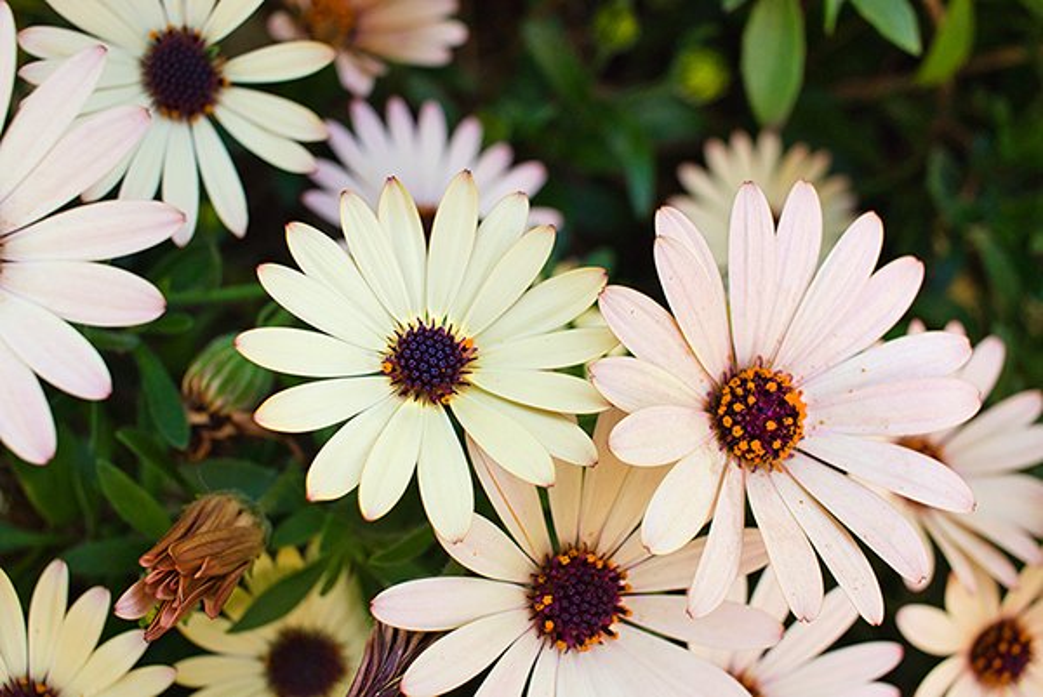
### How far does the brown flower bud at (195, 564) lie from the point of view of this shot?
25.5 centimeters

### Can you estimate how far the brown flower bud at (195, 564) is from the daisy flower at (783, 402)?
9.1 centimeters

### the depth at the flower disc florets at (577, 598)?
26.9 centimeters

### Estimate the camera's range to the green leaf at (162, 398).
29.3 centimeters

### Which one's further back, the daisy flower at (783, 402) or the point at (430, 2)?
the point at (430, 2)

